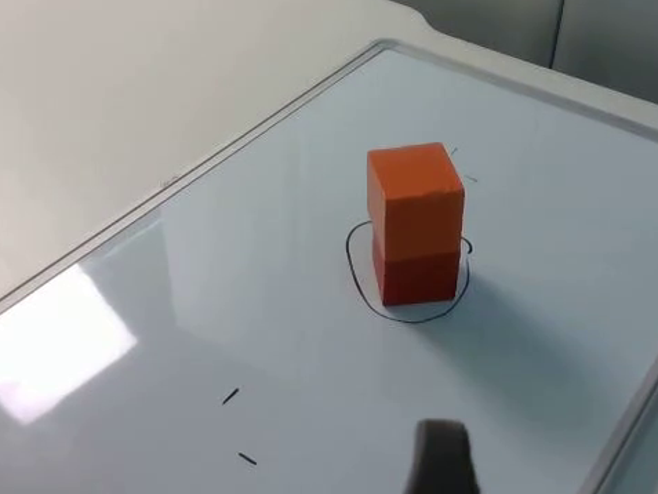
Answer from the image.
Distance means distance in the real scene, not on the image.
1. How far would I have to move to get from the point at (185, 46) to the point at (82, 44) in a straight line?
10.2 cm
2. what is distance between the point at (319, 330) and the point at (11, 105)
39.4 cm
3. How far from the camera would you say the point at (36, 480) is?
47.2 cm
